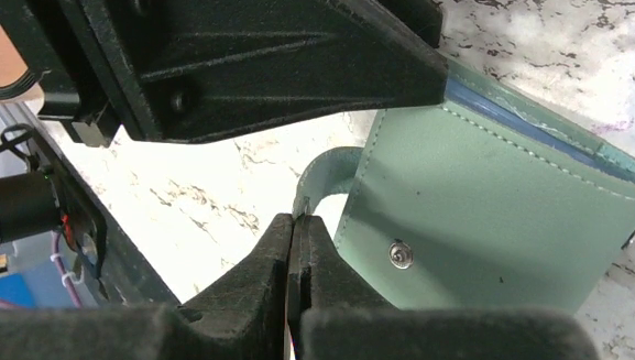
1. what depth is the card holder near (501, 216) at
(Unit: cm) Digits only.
12.5
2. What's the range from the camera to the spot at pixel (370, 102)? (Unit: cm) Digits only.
13.1
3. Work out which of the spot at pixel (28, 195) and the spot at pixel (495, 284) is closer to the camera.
spot at pixel (495, 284)
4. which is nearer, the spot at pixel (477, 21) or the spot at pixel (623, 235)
spot at pixel (623, 235)
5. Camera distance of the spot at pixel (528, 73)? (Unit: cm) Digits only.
13.2
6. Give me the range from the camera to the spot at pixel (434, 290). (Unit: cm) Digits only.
14.3
